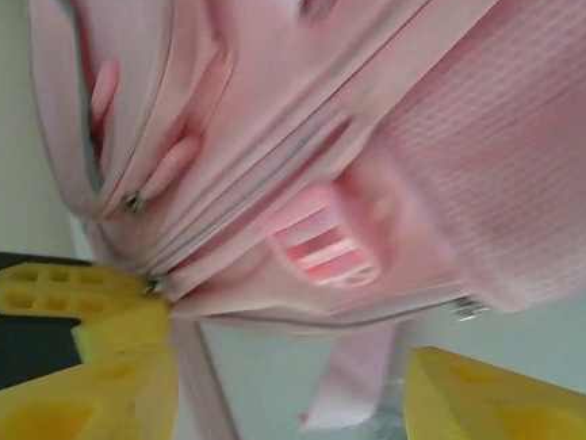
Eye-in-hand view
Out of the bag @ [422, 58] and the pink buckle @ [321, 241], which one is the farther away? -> pink buckle
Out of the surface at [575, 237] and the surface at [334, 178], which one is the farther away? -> surface at [334, 178]
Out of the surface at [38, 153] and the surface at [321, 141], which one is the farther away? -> surface at [38, 153]
